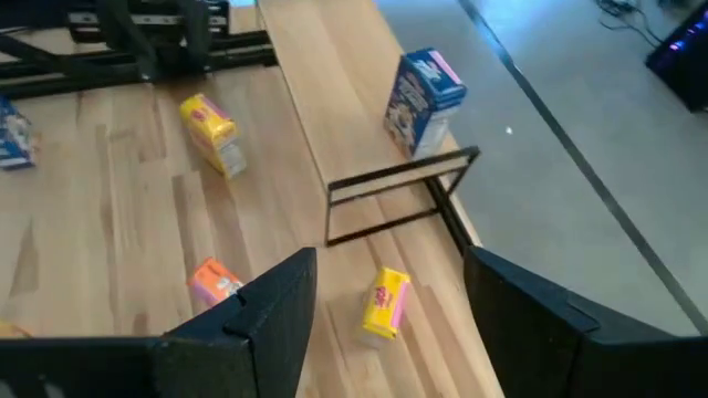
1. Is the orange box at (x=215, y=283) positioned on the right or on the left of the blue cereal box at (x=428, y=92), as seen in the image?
Left
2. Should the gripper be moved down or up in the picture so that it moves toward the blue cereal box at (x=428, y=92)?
Up
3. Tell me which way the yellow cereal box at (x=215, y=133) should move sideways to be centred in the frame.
Right
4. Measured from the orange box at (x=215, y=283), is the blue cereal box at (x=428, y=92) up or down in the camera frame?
Up
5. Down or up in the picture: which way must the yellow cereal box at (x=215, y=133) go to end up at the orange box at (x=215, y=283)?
Down
